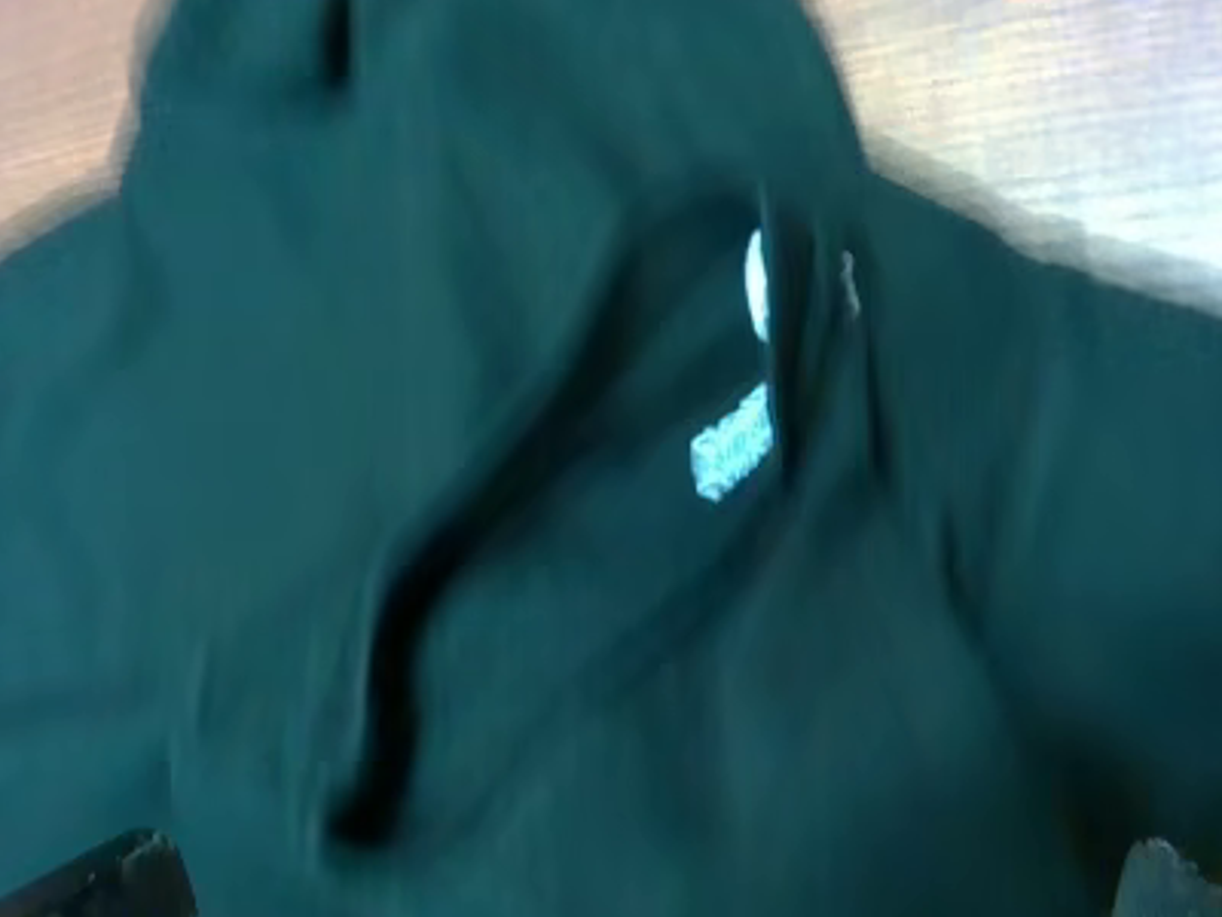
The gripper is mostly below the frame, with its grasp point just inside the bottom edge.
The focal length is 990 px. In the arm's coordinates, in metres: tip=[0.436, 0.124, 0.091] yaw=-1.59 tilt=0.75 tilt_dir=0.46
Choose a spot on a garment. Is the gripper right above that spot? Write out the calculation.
Garment: pixel (221, 548)
Where the gripper would land: (861, 820)
Gap right in the image: about -0.168 m
Gap up in the image: about 0.064 m
Image right, in the arm's axes = (cos(yaw), sin(yaw)) = (cos(-1.59), sin(-1.59)) = (-0.019, -1.000)
Image up, in the arm's axes = (-sin(yaw), cos(yaw)) = (1.000, -0.019)
Move = gap right * image right + gap up * image up = -0.168 * (-0.019, -1.000) + 0.064 * (1.000, -0.019) = (0.067, 0.167) m
New position = tip + move = (0.436, 0.124) + (0.067, 0.167) = (0.503, 0.291) m
Distance to move = sqrt(0.067^2 + 0.167^2) = 0.180 m
Lined up (within 0.02 m)? 0.180 >= 0.02, so no
